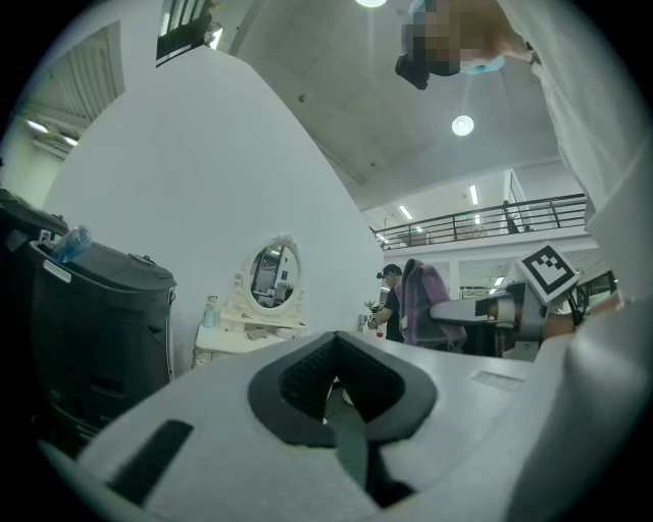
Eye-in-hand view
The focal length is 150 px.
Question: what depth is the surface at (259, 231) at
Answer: The surface at (259, 231) has a depth from the camera of 122.1 centimeters.

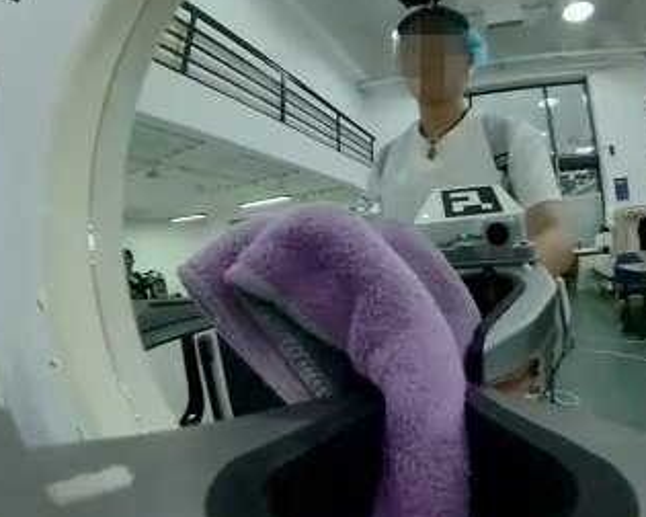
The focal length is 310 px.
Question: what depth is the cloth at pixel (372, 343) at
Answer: The cloth at pixel (372, 343) has a depth from the camera of 9.8 centimeters.

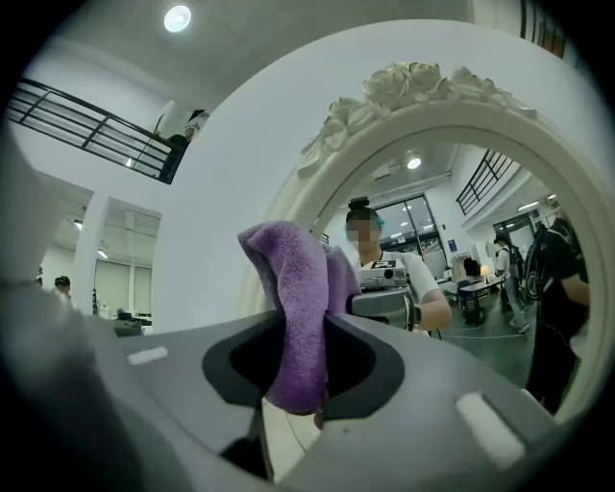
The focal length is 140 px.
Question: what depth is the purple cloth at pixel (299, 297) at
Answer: The purple cloth at pixel (299, 297) has a depth from the camera of 9.9 centimeters.

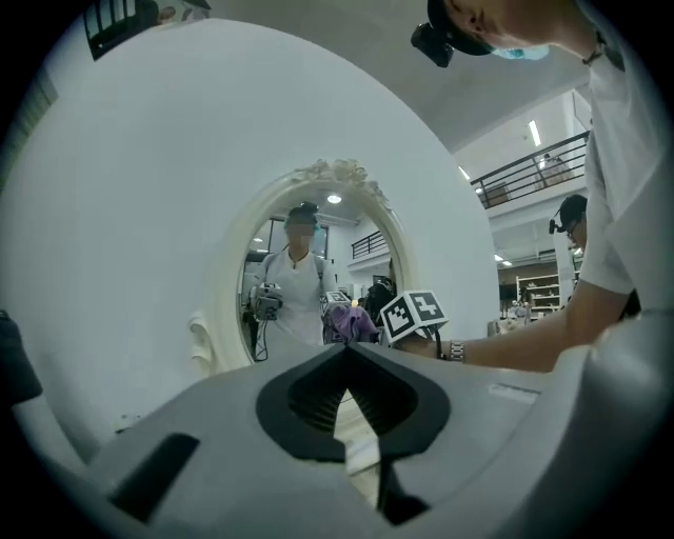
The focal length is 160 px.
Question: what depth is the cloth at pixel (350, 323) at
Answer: The cloth at pixel (350, 323) has a depth from the camera of 36.4 centimeters.

